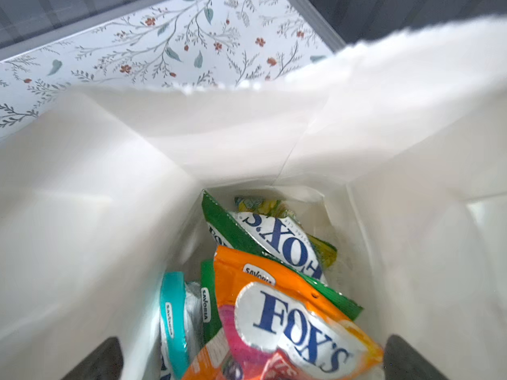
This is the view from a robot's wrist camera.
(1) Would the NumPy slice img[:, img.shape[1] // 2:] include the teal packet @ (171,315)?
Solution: no
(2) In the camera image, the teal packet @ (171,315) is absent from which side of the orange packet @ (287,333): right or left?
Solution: right
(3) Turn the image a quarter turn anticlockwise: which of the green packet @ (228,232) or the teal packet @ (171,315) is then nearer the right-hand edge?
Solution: the teal packet
